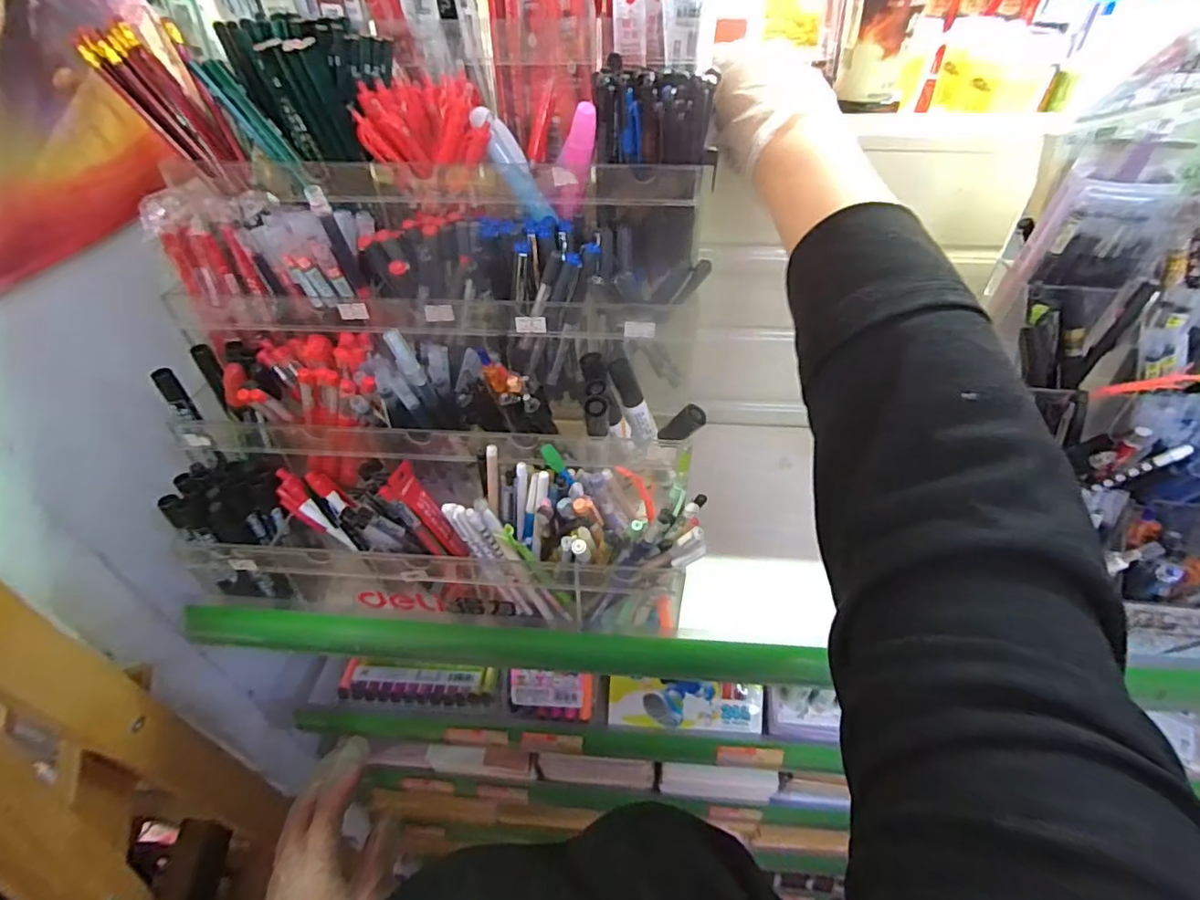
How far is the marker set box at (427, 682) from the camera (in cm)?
64.1
